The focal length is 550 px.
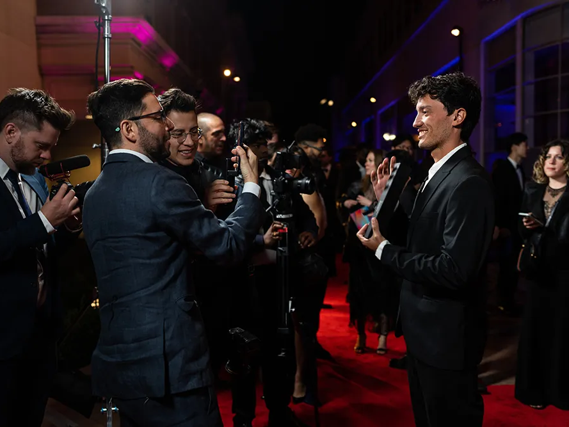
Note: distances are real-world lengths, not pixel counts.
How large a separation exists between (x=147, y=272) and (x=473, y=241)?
4.41 ft

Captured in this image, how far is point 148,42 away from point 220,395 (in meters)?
7.04

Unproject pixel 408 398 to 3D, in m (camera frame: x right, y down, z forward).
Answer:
(1.01, 1.52, 4.48)

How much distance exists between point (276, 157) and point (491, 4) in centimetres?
1229

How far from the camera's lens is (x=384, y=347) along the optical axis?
5.76 metres

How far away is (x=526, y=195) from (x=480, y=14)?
37.2 feet

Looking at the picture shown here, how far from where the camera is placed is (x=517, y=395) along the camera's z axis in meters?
4.40

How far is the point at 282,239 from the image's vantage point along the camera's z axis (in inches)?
139

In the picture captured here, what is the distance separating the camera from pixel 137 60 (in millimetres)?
9351

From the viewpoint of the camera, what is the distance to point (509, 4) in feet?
41.3

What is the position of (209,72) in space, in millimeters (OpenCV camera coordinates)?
(-3146, -5942, 22994)

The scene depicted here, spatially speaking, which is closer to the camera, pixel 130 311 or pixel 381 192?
pixel 130 311

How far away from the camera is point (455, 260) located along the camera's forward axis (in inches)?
91.0

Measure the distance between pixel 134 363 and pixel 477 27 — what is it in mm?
14905

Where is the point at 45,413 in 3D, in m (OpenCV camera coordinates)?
(-1.72, 1.45, 3.96)

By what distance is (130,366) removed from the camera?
2.02 meters

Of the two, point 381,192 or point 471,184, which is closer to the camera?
point 471,184

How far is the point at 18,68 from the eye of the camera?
6.92 meters

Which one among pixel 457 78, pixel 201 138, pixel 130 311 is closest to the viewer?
pixel 130 311

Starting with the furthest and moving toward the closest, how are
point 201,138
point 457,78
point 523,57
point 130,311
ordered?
point 523,57, point 201,138, point 457,78, point 130,311

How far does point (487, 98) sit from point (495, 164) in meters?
7.14

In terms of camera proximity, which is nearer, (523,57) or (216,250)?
(216,250)

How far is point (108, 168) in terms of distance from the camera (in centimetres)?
212
